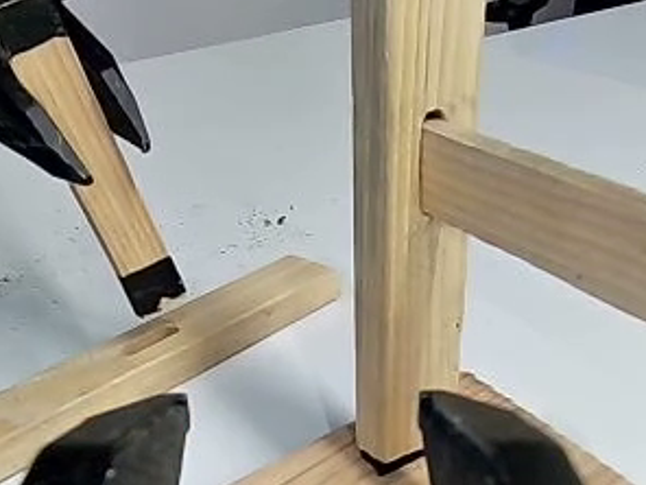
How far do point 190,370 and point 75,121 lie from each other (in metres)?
0.121

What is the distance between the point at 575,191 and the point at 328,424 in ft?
0.541

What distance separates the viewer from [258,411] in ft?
0.973

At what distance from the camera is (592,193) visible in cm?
15.7

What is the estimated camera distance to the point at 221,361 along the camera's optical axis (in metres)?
0.330

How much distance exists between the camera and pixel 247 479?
0.797 feet

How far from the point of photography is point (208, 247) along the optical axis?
43.7 cm

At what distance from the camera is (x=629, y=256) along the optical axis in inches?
5.93

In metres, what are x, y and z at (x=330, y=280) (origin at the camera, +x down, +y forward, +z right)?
(0.022, 0.374, 0.004)

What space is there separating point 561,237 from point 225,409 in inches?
7.37

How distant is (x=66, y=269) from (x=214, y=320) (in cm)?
13.9

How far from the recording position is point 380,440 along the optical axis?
234 millimetres

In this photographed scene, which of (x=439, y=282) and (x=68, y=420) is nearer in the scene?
(x=439, y=282)

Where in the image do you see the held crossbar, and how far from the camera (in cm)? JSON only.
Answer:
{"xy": [88, 136], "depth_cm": 28.7}

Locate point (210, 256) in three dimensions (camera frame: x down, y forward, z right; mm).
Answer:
(10, 425, -71)

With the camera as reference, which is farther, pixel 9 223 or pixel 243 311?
pixel 9 223

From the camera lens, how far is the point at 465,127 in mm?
203

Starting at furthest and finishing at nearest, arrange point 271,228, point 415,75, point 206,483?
point 271,228 → point 206,483 → point 415,75
